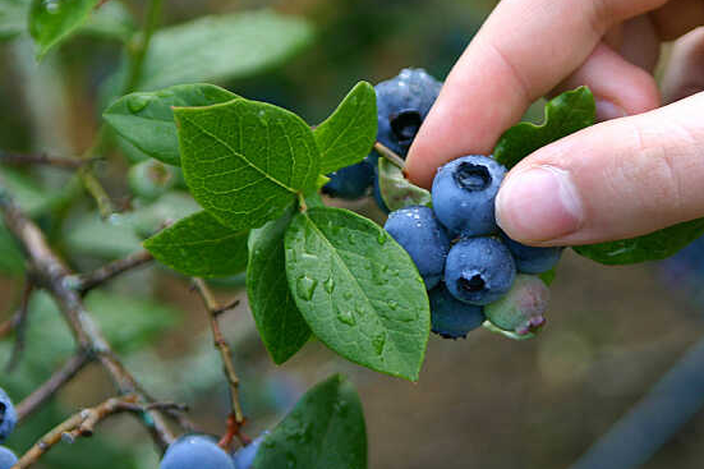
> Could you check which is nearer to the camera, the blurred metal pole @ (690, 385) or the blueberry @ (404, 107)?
blueberry
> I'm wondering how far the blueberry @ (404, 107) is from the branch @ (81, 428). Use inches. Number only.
3.1
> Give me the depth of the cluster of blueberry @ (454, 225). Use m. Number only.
0.217
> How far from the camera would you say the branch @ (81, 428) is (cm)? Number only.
21.4
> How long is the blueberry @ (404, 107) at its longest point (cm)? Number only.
1.5
